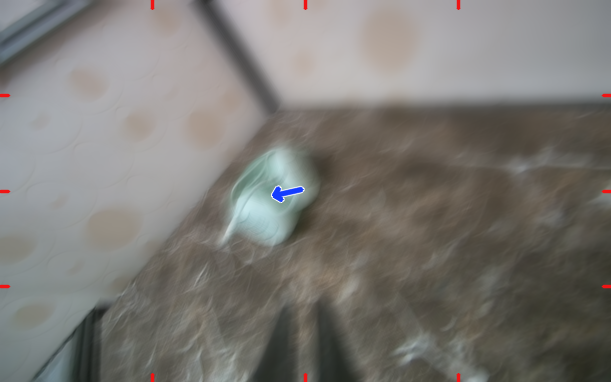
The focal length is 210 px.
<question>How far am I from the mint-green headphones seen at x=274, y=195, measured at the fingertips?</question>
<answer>Around 0.222 m, I'd say.</answer>
